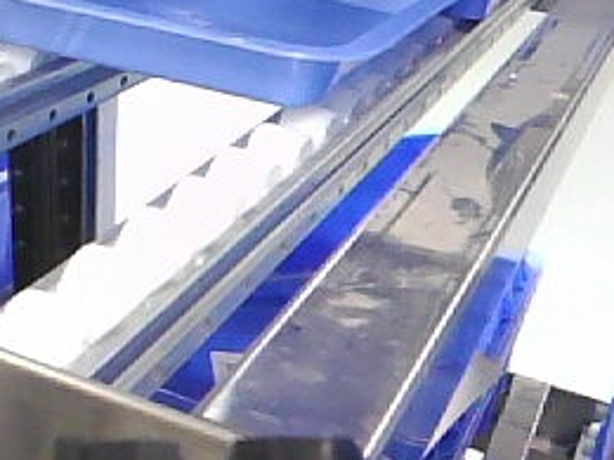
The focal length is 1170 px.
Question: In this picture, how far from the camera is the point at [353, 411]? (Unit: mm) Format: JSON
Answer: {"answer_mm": 272}

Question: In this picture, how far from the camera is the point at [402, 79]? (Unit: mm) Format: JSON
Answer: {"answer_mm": 588}

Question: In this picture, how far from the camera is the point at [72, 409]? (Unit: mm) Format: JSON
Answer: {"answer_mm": 259}

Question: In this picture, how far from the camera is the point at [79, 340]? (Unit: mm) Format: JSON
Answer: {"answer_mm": 327}

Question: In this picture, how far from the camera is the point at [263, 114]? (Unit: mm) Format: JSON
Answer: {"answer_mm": 541}

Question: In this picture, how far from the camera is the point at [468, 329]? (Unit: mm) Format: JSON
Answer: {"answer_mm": 363}

